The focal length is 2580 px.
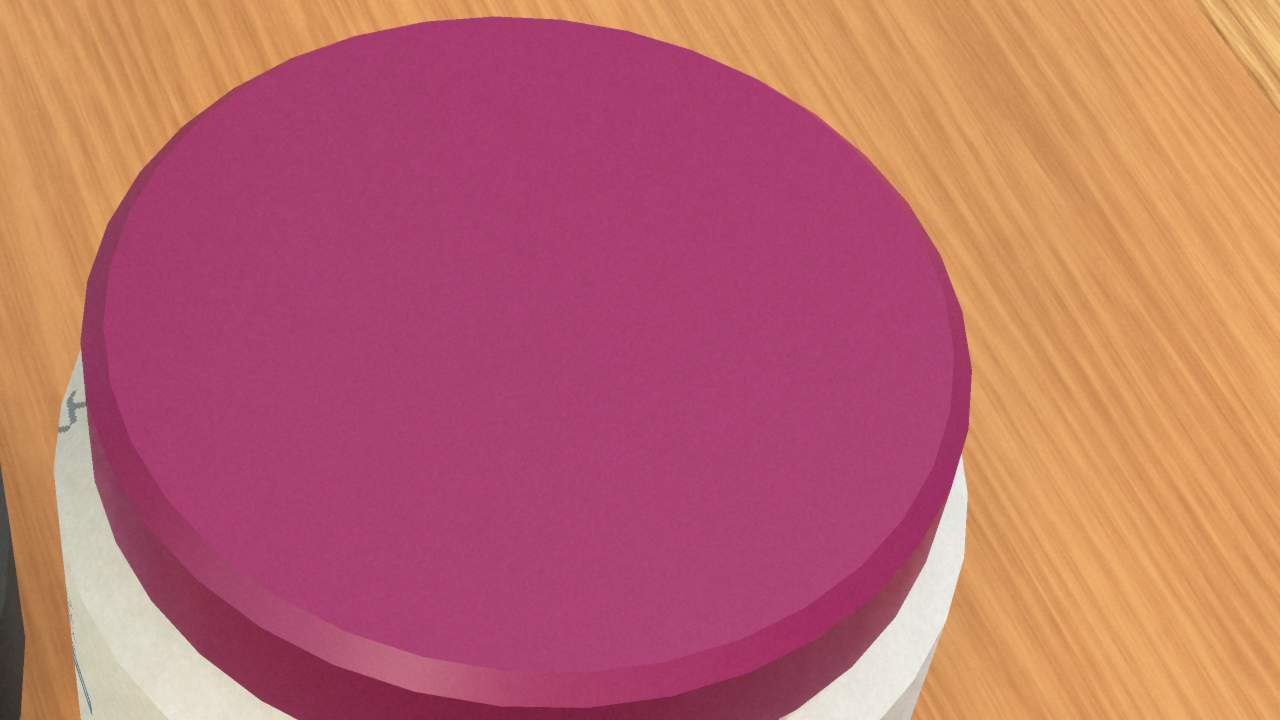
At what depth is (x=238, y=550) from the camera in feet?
0.675

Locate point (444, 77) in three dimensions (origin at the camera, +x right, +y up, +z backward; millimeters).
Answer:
(-18, 26, -242)

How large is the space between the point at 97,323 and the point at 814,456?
6.2 cm

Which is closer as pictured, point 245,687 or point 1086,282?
point 245,687

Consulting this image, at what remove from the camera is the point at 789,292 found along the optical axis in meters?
0.229

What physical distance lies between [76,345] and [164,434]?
188mm

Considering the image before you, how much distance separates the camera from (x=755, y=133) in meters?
0.241

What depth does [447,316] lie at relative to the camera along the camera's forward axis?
22.3cm

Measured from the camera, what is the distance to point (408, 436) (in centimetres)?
21.5

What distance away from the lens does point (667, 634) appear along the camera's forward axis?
20.5 centimetres

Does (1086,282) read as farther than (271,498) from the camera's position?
Yes

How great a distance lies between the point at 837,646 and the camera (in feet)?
0.702

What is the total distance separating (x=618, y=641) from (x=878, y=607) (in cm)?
2.5

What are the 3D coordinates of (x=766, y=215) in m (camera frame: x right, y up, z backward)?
(0.012, 0.013, -0.235)

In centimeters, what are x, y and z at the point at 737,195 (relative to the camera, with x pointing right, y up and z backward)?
(0.9, 1.5, -23.6)

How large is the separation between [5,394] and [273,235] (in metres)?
0.173

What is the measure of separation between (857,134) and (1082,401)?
6.4 cm

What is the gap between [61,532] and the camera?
22.9 centimetres

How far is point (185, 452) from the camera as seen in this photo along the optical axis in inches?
8.32
